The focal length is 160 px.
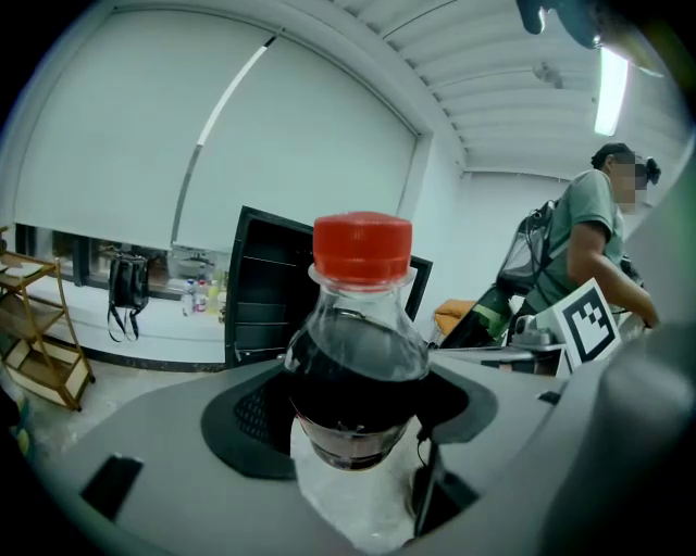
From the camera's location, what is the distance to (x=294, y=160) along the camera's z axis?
3.079 feet

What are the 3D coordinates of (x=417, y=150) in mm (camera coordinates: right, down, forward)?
(733, -1387, 1451)

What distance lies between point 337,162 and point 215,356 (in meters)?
1.605

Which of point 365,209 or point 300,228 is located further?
point 365,209

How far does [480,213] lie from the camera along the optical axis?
5.875 ft

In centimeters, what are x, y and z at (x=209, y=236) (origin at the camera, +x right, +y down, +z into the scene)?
(-84.8, -25.1, 80.2)

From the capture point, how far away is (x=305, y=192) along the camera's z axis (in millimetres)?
1059

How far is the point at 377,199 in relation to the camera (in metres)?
1.427

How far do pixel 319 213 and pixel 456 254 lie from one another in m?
1.886

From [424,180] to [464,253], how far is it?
1148 mm

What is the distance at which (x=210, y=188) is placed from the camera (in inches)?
28.28

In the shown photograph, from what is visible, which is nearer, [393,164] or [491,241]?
[393,164]

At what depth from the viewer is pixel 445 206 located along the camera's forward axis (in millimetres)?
1789

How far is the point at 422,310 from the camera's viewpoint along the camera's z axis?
6.672ft

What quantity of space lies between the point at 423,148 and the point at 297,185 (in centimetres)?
142.7

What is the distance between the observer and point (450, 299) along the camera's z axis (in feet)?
6.333

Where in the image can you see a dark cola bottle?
(356, 357)
